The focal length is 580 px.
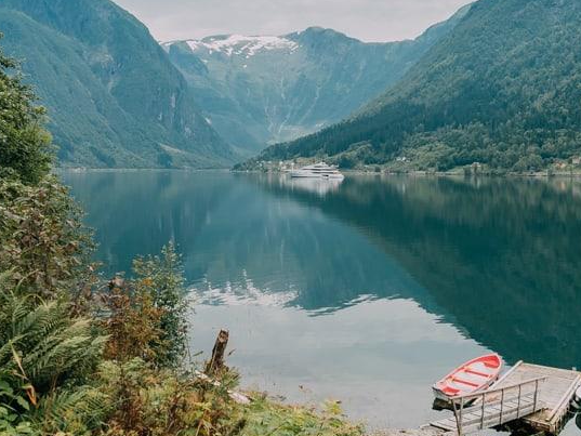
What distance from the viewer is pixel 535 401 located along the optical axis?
82.0ft

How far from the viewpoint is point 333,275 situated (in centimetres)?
6176

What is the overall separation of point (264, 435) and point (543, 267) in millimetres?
57716

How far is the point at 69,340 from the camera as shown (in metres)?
7.10

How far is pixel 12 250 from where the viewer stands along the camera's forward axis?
9725 millimetres

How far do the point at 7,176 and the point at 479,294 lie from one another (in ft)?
126

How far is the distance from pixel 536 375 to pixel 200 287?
34091 millimetres

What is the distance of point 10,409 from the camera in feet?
22.2

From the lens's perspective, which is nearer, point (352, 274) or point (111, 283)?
point (111, 283)

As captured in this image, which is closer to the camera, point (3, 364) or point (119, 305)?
point (3, 364)

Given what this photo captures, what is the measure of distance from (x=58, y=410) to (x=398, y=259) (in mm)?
63365

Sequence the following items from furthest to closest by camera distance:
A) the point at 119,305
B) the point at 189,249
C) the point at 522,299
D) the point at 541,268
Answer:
the point at 189,249 > the point at 541,268 > the point at 522,299 > the point at 119,305

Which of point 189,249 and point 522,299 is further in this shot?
point 189,249

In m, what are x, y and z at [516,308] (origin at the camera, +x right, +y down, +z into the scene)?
(17.37, 6.85, 45.09)

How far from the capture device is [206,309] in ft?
155

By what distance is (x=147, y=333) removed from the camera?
12712 mm

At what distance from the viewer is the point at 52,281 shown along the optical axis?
418 inches

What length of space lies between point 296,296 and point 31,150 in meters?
29.3

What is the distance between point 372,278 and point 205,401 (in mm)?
53919

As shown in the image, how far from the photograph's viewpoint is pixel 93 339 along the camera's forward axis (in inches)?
323

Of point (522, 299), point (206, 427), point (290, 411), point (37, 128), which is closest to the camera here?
point (206, 427)

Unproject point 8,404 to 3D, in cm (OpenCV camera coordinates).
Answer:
(-313, 204, 676)

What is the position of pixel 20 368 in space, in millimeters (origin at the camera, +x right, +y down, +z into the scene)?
(-3022, 1661, 6786)
